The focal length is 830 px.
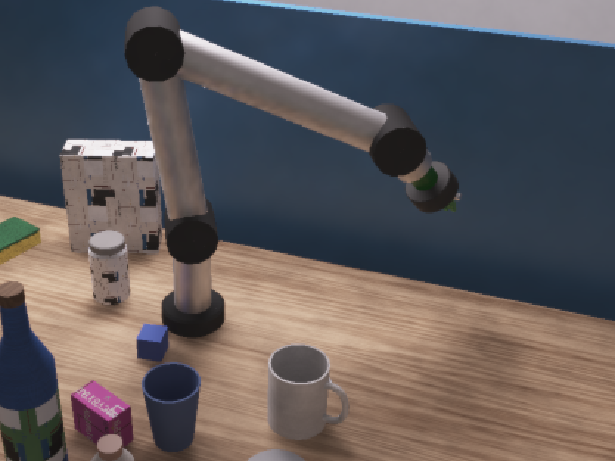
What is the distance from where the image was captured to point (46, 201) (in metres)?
1.785

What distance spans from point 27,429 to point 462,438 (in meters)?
0.590

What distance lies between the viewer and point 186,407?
3.618ft

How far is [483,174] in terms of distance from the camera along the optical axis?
57.50 inches

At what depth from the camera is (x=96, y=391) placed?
114.9cm

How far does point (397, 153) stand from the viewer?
1205 mm

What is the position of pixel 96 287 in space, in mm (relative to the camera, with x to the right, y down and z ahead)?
(-355, 97, 1398)

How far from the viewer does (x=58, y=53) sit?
1.587 meters

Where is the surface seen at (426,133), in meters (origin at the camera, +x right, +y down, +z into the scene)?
(0.207, -0.169, 1.451)

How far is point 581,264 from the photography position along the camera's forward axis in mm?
1493

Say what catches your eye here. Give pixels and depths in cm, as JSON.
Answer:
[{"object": "bottle", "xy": [27, 401], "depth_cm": 98.8}, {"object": "cup", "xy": [171, 414], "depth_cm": 110.0}, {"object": "jar", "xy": [109, 267], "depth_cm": 137.0}]

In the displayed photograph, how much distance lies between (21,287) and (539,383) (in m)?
0.786

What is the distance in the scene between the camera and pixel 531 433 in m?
1.213
